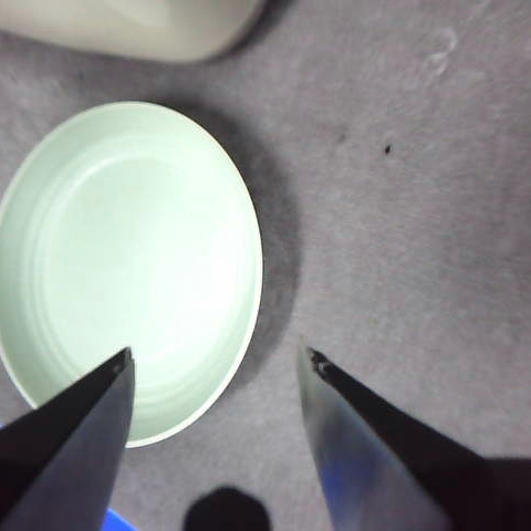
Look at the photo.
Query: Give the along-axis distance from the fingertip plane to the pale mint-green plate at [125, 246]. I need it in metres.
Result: 0.191 m
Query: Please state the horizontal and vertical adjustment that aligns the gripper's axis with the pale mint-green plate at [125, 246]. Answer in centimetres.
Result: Left 5.9 cm / down 3.0 cm
